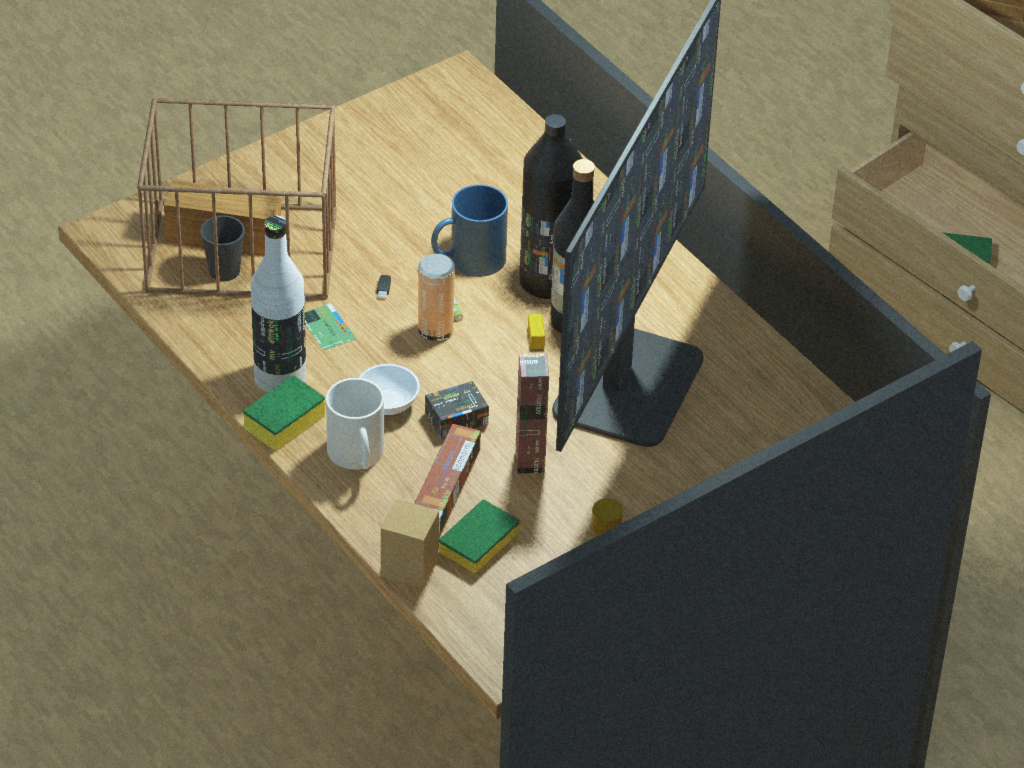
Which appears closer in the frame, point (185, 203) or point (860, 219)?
point (185, 203)

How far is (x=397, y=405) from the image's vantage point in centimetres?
476.2

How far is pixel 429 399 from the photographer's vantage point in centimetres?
472.6

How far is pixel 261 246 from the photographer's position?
4975 mm

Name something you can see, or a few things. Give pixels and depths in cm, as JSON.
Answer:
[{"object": "box", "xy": [456, 408], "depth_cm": 471.4}, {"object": "mug", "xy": [355, 423], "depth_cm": 460.9}]

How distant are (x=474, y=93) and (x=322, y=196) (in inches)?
22.66

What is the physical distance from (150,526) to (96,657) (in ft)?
0.982

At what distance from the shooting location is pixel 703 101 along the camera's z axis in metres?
4.730

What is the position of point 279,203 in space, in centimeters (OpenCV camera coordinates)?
(-35.1, -27.3, 497.5)

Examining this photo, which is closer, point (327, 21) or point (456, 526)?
point (456, 526)

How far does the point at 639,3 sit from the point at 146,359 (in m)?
1.386

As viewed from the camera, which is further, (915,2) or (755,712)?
(915,2)

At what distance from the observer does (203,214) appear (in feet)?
16.241

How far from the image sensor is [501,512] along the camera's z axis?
15.047ft

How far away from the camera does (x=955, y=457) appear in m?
4.624

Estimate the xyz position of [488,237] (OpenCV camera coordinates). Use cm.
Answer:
(-3.5, -21.9, 491.4)

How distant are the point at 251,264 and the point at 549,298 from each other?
0.449m

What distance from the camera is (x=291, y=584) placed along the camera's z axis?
5485 millimetres
